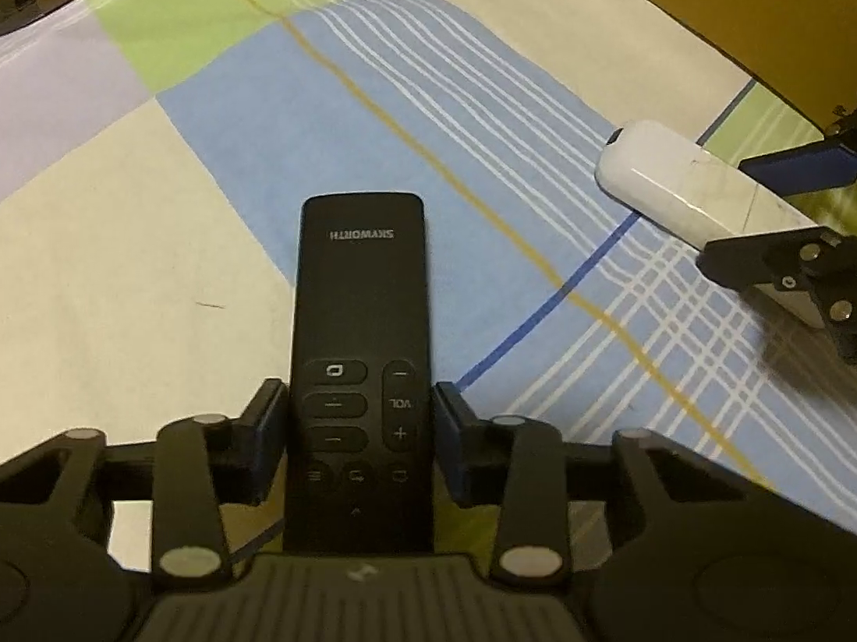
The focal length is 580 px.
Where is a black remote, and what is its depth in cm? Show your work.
Position in the image: (359, 441)
Edge pixels: (291, 373), (430, 373)
Size in pixels = 430 - 291 = 139 px
True size ≈ 3.8 cm
Distance = focal length × true size / size in pixels = 580 × 3.8 / 139 = 15.9 cm
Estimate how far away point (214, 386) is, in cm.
17.0
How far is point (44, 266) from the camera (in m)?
0.19
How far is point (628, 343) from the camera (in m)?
0.17
